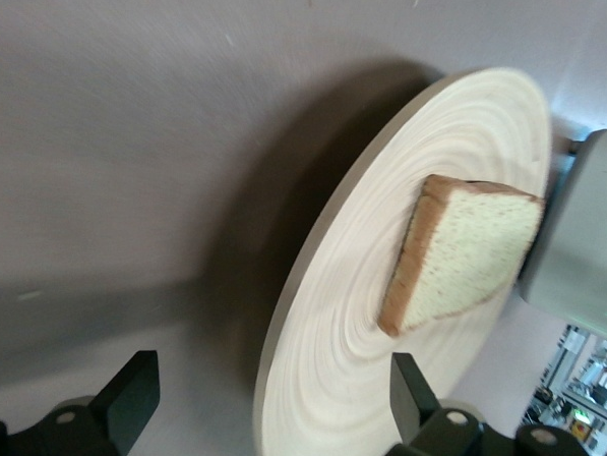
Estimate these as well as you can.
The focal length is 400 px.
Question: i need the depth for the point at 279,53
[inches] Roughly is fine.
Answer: It's roughly 6 in from the lens.

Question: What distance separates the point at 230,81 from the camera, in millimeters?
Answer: Looks like 152 mm.

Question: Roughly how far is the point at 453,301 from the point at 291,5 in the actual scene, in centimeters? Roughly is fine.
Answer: Close to 24 cm.

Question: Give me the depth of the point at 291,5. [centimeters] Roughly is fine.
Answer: About 16 cm.

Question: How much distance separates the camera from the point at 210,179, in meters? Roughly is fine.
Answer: Maybe 0.16 m.

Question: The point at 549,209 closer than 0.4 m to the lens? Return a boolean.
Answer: False

